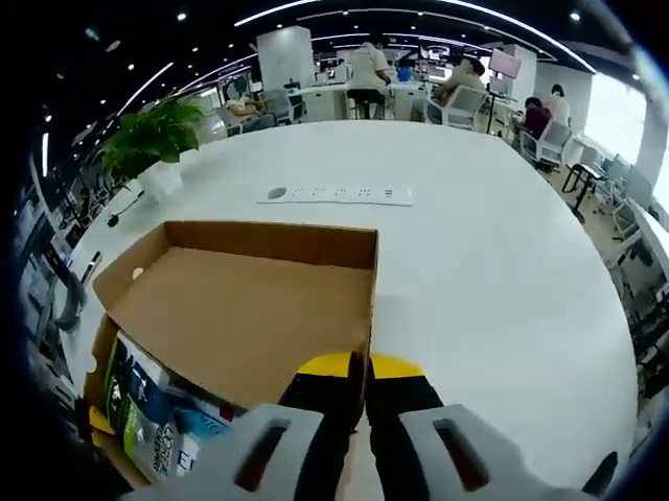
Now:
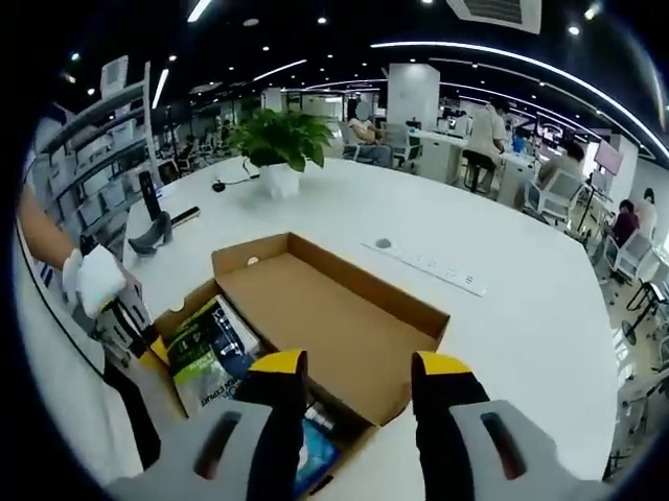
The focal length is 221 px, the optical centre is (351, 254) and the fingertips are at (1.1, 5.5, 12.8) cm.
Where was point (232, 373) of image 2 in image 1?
[154, 419]
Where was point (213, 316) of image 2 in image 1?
[120, 358]
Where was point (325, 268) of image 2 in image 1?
[217, 244]
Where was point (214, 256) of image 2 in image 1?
[95, 285]
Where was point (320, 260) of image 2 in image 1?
[208, 237]
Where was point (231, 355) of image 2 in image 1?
[146, 397]
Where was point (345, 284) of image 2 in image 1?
[245, 252]
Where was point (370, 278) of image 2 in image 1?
[267, 228]
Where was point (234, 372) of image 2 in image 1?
[155, 417]
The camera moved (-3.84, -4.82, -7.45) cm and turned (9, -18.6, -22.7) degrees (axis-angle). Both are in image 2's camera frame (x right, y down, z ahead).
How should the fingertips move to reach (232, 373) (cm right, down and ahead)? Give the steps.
Match in image 1: (154, 419)
Lens distortion: too large to triangulate
Depth by eye ≈ 19.6 cm
Right of the camera ≈ -13.4 cm
Down from the camera ≈ 13.4 cm
From the fingertips = (right, down, depth) − fingertips = (-13.4, 13.4, 19.6) − (1.1, 5.5, 12.8) = (-14.5, 7.9, 6.8) cm
Is that point where the fingertips would close? no
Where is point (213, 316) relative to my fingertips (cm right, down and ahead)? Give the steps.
Match in image 1: (120, 358)
Lens distortion: too large to triangulate
Depth by eye ≈ 25.3 cm
Right of the camera ≈ -19.0 cm
Down from the camera ≈ 8.6 cm
From the fingertips = (right, down, depth) − fingertips = (-19.0, 8.6, 25.3) − (1.1, 5.5, 12.8) = (-20.1, 3.1, 12.5) cm
Is that point where the fingertips would close? no
